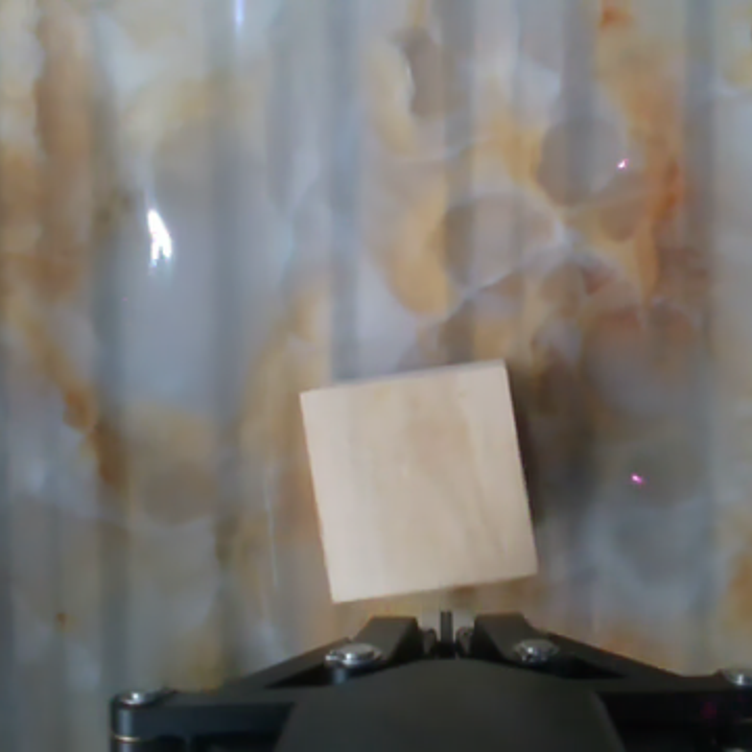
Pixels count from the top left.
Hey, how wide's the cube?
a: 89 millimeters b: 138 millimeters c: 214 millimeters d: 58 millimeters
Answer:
d
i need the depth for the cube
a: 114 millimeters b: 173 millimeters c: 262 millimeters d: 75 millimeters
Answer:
c
